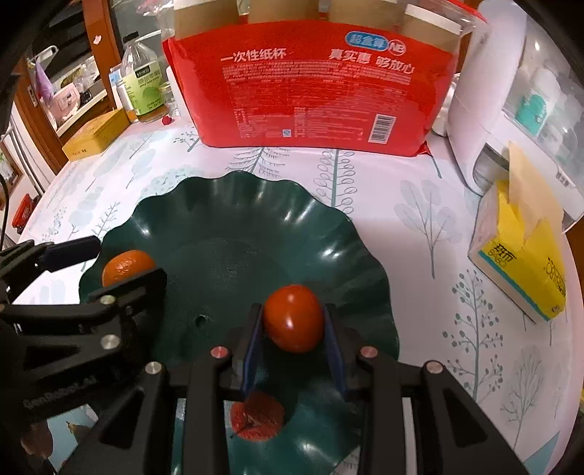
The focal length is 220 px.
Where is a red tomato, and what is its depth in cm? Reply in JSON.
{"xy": [293, 323], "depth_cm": 10.2}
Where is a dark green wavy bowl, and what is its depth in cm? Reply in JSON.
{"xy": [256, 205], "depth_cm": 17.1}
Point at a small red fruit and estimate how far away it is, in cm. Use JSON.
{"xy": [257, 417], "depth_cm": 8.9}
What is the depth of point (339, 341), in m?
0.086
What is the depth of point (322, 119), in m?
0.193
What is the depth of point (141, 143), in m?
0.271
